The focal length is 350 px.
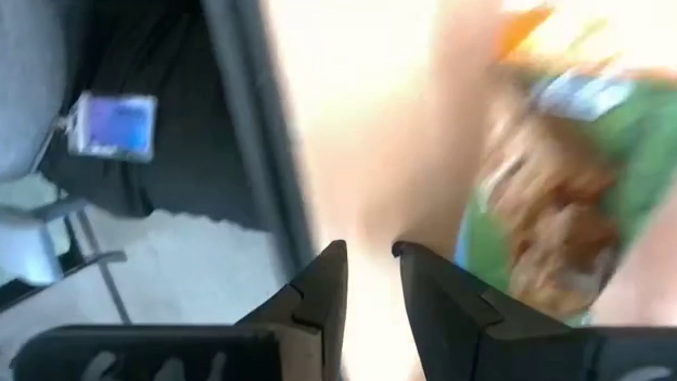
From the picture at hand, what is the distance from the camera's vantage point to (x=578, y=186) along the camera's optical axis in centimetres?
9.8

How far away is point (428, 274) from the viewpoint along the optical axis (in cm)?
8.1

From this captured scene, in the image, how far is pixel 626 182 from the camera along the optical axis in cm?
9.3

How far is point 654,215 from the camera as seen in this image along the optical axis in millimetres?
92

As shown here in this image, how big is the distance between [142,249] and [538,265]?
1131 millimetres

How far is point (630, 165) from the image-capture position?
9.1cm

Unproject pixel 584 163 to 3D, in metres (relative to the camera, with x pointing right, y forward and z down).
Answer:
(0.068, 0.096, -0.007)

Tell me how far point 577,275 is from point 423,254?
1.90 inches

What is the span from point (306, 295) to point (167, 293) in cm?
116.8

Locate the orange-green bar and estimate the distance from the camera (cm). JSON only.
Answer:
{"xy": [557, 202], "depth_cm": 10.1}

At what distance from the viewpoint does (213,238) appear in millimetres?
945

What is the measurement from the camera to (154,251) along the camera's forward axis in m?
1.019

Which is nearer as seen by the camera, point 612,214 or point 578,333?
point 578,333

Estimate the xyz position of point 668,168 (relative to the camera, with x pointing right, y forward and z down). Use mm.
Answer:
(81, 85, -5)

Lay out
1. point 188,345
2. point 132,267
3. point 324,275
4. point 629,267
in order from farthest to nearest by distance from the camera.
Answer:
point 132,267 → point 629,267 → point 324,275 → point 188,345

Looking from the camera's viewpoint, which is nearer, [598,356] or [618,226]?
[598,356]

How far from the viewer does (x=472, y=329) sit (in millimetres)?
61

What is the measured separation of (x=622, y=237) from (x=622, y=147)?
0.025 m
